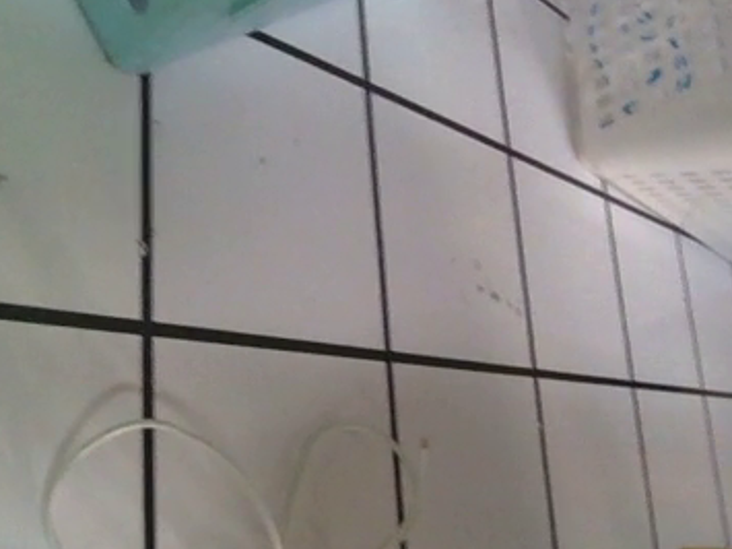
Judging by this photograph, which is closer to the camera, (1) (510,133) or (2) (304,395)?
(2) (304,395)

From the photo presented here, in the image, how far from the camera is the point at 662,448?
1.456ft

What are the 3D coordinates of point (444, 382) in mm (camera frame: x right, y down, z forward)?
(28, 39, 302)

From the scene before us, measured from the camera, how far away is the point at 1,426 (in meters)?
0.167

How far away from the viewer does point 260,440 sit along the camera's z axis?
0.226 metres

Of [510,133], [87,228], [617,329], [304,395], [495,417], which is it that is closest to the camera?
[87,228]

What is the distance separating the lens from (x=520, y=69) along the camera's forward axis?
40.7 cm

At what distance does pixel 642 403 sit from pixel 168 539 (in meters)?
0.307

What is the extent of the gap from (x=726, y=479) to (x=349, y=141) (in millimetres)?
353

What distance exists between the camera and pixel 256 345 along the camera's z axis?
233mm

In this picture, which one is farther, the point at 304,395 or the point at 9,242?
the point at 304,395

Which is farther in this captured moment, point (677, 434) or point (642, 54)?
point (677, 434)

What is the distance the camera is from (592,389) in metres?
0.395

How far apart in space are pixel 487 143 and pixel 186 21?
0.662ft

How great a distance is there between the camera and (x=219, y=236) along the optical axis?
230 millimetres

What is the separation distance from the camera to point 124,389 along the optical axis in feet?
0.637

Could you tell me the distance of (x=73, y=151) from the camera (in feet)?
0.645

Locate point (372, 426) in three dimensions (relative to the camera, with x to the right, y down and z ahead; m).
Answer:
(0.002, 0.049, 0.265)

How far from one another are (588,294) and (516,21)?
138 millimetres

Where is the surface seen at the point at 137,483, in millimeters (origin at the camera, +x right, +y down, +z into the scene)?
(-55, 51, 191)

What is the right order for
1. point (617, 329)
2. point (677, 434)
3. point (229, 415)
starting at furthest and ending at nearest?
point (677, 434) > point (617, 329) > point (229, 415)

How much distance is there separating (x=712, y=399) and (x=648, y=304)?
9.1 cm

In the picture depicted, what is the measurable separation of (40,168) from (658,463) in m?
0.358
